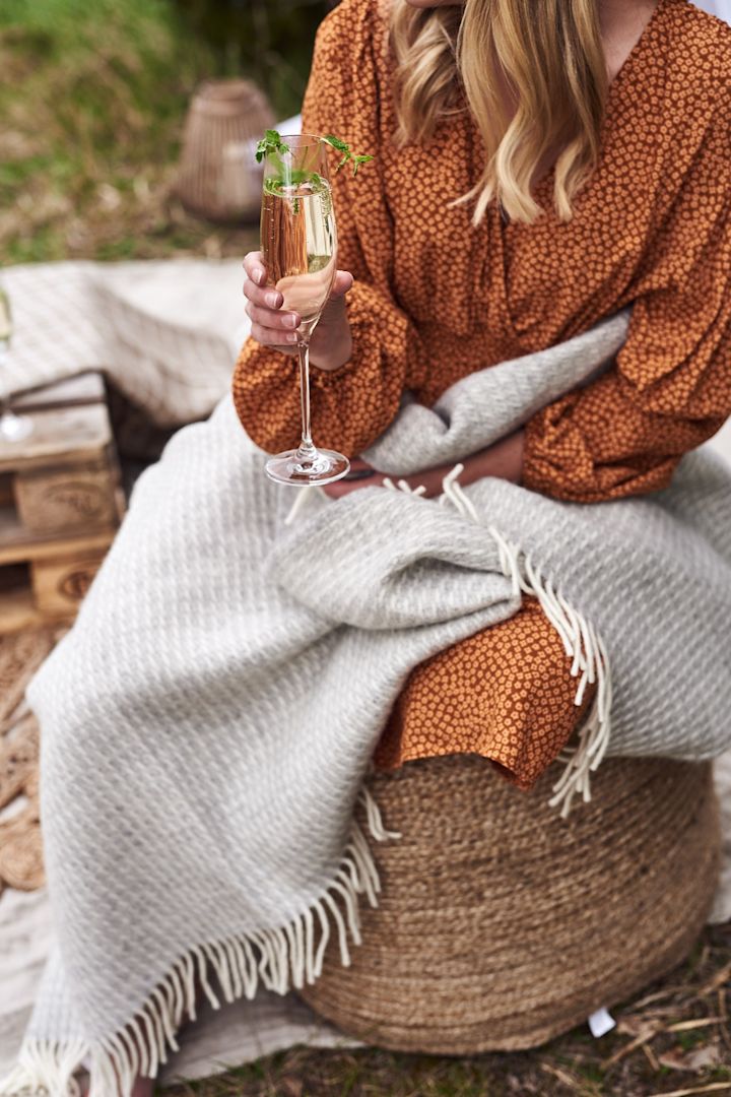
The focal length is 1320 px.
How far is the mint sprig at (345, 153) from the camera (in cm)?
115.5
